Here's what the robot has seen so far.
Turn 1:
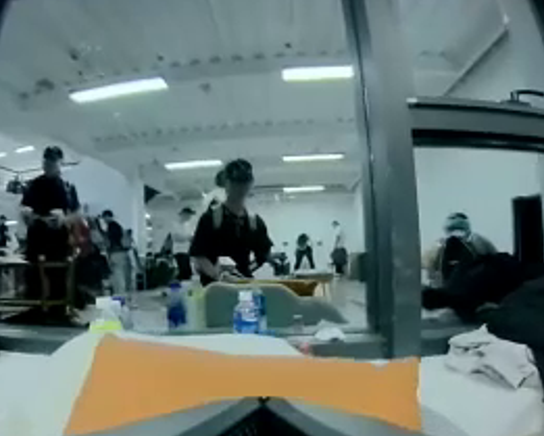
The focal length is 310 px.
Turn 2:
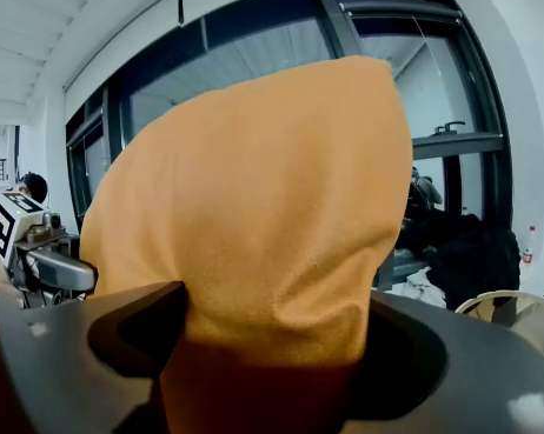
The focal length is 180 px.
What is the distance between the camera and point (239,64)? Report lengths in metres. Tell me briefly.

Somewhere near 2.10 m.

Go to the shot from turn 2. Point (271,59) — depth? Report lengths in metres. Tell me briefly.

I'd estimate 2.13 m.

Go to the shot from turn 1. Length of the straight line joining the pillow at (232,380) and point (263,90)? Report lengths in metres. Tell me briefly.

roughly 4.37 m

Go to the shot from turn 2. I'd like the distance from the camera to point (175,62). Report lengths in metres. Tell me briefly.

The camera is 0.96 m from point (175,62).

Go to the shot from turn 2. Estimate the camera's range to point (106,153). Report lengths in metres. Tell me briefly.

Roughly 0.97 m from the viewpoint.

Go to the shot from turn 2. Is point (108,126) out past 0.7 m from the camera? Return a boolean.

true

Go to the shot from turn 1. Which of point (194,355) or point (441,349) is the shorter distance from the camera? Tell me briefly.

That would be point (194,355).

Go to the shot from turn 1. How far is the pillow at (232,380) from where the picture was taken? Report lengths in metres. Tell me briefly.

That's 0.30 m.

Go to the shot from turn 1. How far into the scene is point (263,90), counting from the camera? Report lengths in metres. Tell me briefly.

The depth is 4.23 m.

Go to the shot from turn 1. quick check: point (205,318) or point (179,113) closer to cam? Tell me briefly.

Looks like point (205,318).

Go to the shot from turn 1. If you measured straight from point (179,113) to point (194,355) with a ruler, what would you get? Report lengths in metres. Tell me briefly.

It comes to 4.95 m.

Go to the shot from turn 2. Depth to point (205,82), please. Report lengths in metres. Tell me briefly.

Around 2.37 m.

